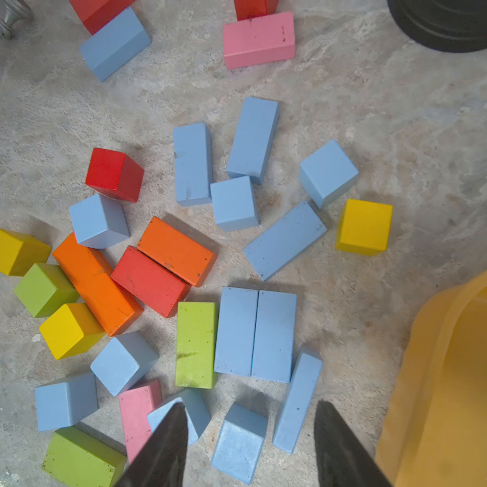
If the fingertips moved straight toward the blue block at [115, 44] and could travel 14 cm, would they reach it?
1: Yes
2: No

2

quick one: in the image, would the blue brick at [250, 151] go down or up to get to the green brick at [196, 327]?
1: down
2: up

1

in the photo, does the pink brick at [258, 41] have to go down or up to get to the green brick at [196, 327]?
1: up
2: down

2

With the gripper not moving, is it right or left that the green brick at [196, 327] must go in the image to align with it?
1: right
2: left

1

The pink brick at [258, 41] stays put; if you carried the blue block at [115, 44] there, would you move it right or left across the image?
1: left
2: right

2

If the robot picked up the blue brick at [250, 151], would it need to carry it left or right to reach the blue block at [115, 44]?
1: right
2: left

2

